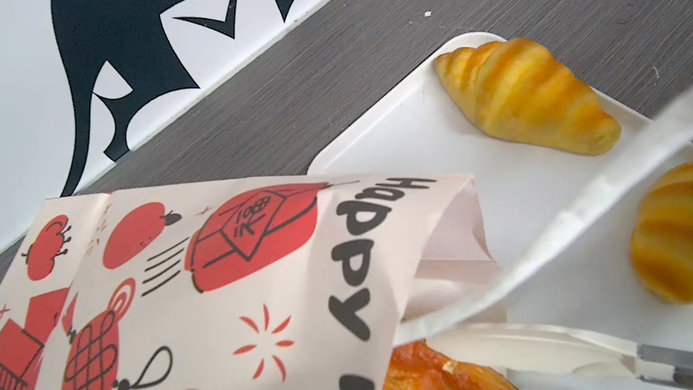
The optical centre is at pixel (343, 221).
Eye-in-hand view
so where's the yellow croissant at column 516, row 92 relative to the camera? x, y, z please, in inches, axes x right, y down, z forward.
4.5, -3.2, 11.8
